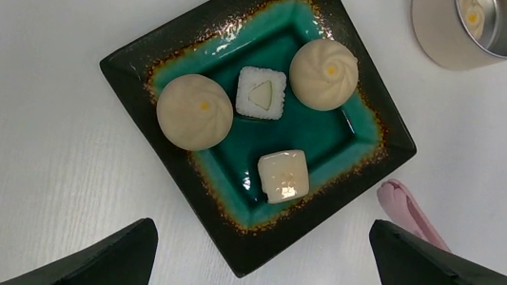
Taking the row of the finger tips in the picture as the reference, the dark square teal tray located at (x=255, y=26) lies above it.
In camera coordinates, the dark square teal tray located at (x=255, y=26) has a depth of 31 centimetres.
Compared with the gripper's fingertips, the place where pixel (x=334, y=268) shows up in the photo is lower.
